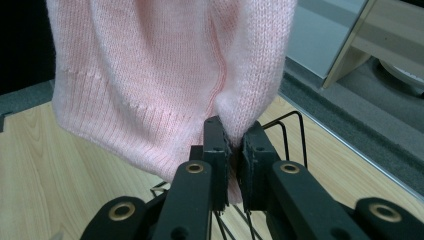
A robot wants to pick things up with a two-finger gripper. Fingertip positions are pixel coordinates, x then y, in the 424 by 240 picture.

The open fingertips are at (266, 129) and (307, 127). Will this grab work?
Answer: Yes

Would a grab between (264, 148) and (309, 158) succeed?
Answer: No

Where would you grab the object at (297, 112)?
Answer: [[264, 127], [309, 133]]

